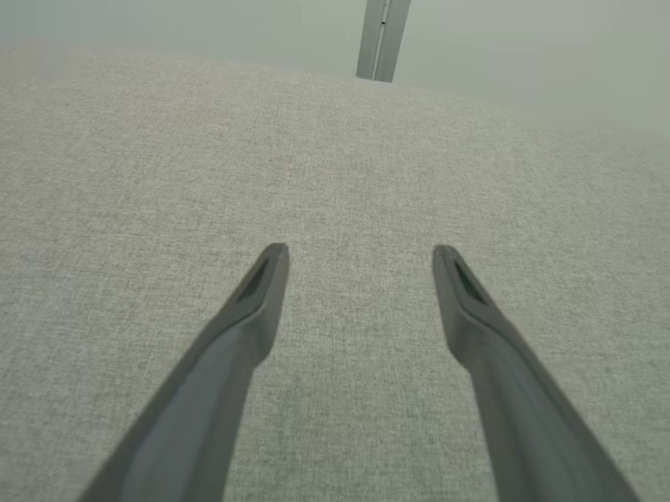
Input: Does point <446, 4> sit beyond the 0.45 meters mark from the camera?
Output: yes
Input: What's the range from the camera to point <97, 93> (m)?
Output: 0.282 meters
Input: What margin of depth does point <386, 301> have over point <358, 408> (m)?
Output: 0.032 meters
Input: Less than 0.86 meters from the camera: is that where point <532, 35> is?
Output: yes
Input: What's the distance from my viewpoint to point <602, 351> (m)?
Output: 0.172 meters
